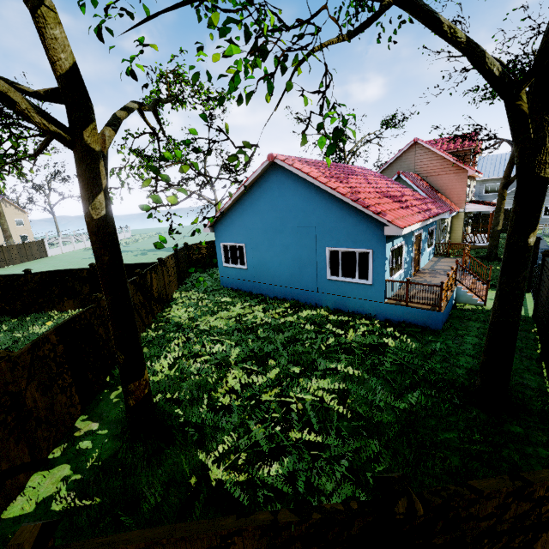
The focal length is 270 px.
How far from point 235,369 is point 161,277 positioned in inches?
326

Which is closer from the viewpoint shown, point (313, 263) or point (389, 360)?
point (389, 360)

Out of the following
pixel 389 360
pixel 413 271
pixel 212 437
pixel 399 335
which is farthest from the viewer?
pixel 413 271

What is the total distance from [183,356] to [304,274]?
639 centimetres

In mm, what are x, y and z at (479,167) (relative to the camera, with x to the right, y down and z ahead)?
(28904, -15088, 38781)

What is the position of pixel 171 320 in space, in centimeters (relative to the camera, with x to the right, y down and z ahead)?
(-469, 208, 1245)

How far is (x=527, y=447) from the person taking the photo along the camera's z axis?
530 cm

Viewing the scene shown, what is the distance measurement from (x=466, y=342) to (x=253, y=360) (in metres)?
7.04

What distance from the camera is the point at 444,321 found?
33.6 feet

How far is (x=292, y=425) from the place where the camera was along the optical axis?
652cm

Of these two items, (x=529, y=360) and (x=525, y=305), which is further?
(x=525, y=305)

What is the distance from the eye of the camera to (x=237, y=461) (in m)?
5.57

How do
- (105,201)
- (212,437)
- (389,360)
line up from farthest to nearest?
(389,360), (212,437), (105,201)

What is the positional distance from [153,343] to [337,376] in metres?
7.03

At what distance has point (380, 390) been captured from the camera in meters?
7.04

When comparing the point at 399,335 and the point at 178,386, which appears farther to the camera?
the point at 399,335

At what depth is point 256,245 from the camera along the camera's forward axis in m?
14.5

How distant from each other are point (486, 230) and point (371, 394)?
32989 mm

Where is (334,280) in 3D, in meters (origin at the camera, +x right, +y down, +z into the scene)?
(2.62, 0.28, 12.05)

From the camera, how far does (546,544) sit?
2.53 metres

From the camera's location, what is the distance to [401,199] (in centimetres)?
1381

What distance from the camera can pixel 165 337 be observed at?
10.7 metres

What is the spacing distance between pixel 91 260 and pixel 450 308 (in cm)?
3593
